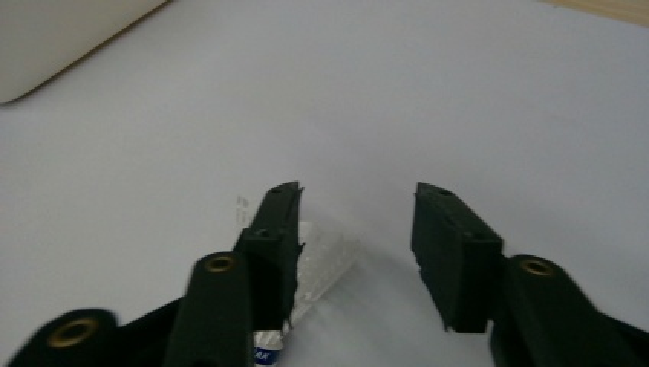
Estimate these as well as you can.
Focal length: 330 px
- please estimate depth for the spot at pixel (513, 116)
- That's 19.9cm.
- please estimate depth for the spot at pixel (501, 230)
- That's 16.7cm.
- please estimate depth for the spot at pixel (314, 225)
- That's 18.6cm.
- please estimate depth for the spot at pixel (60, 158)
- That's 25.0cm.
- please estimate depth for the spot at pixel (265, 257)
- That's 7.3cm.
